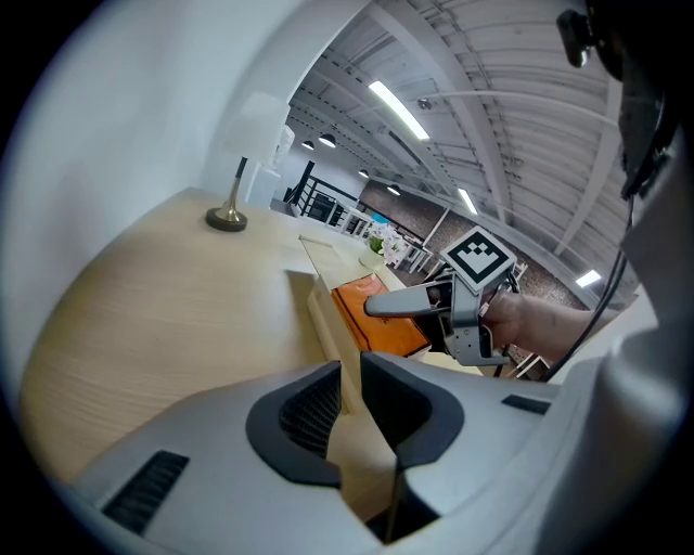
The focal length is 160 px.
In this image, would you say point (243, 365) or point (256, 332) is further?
point (256, 332)

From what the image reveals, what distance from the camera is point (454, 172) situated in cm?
315.6

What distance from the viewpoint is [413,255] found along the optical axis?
4335 mm

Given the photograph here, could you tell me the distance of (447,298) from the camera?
17.1 cm

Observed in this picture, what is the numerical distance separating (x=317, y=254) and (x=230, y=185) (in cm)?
88.1

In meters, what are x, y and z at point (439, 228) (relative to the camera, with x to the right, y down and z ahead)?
(2.786, -1.478, 4.547)

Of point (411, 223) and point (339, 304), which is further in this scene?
point (411, 223)

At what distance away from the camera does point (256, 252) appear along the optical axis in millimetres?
404

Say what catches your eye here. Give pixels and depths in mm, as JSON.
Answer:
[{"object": "pack", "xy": [386, 335], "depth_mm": 196}]

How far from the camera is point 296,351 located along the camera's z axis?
24.5 cm

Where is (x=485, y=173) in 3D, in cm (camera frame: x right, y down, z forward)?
(273.4, -205.7, 239.2)

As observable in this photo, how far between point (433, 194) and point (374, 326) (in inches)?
233.13

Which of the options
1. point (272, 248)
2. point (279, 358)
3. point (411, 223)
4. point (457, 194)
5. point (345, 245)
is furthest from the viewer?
point (411, 223)

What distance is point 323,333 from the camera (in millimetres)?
268

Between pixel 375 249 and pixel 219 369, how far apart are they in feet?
2.08

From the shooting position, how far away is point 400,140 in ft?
10.09

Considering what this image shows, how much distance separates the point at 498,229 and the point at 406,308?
5241mm

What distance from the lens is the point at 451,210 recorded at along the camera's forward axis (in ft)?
14.14
